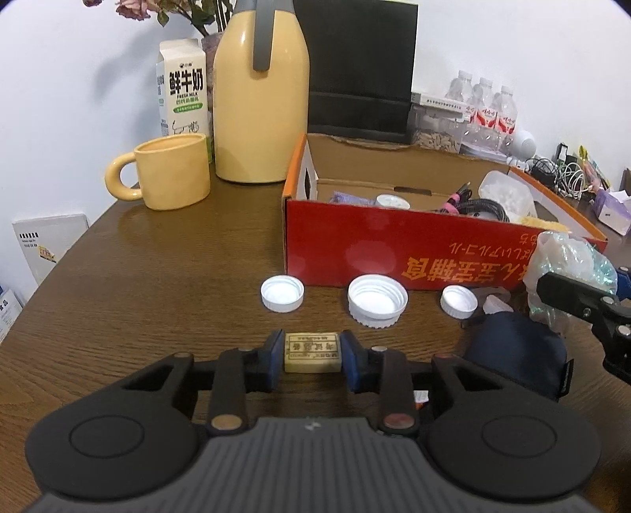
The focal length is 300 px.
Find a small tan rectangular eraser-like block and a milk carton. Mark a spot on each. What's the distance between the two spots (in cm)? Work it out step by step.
Small tan rectangular eraser-like block: pixel (310, 353), depth ~ 15.2 cm
Milk carton: pixel (180, 68), depth ~ 35.5 cm
Difference in the image plane ~ 41.3 cm
Depth difference = 35.5 - 15.2 = 20.3 cm
Straight-line distance = sqrt(difference in the image plane**2 + depth difference**2) = sqrt(41.3**2 + 20.3**2) = 46.0 cm
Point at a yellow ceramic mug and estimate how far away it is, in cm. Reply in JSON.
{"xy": [174, 173], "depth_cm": 30.2}
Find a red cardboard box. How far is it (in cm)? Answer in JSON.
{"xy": [334, 243], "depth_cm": 20.0}
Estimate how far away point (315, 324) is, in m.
0.193
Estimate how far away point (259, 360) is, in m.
0.105
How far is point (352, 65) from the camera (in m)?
0.426
